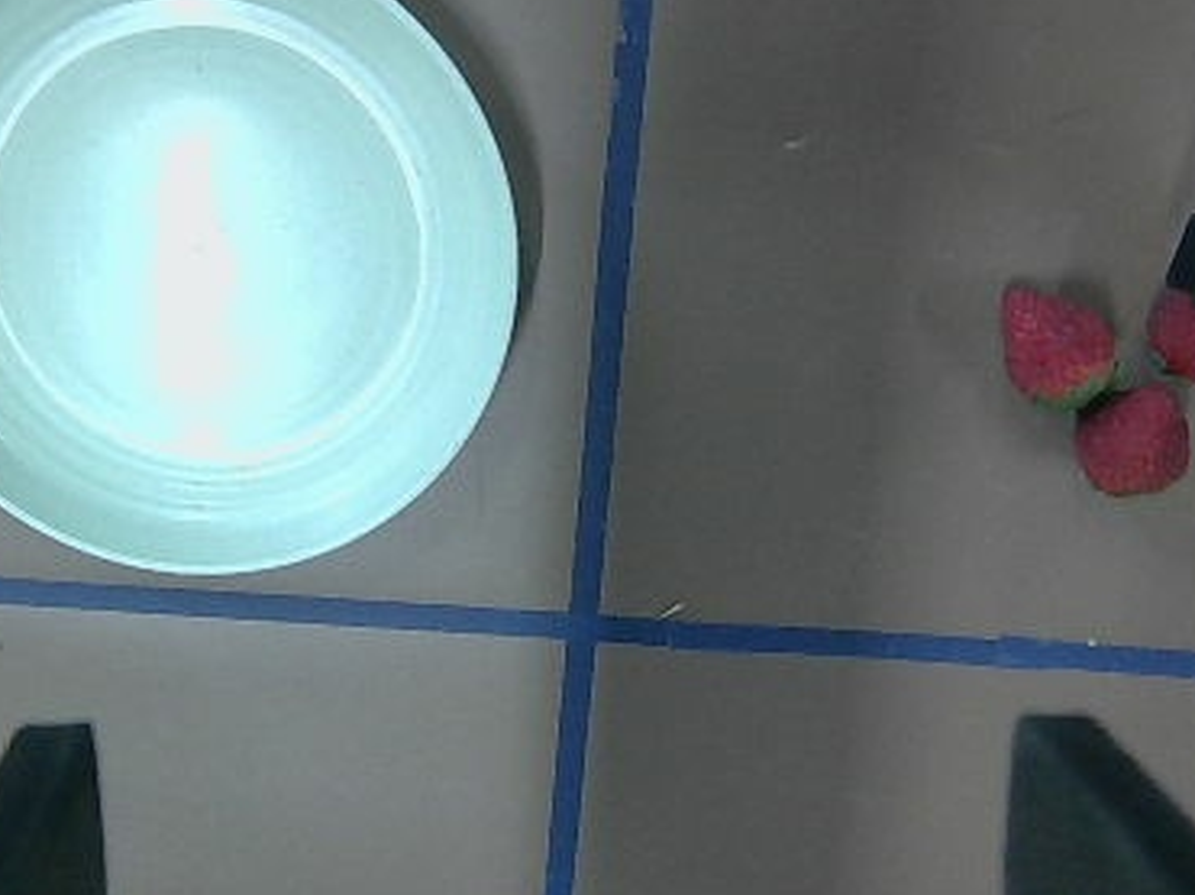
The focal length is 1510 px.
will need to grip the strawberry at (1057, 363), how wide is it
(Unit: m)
Maybe 0.033 meters.

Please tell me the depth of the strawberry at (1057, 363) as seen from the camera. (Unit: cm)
Approximately 44.5 centimeters.

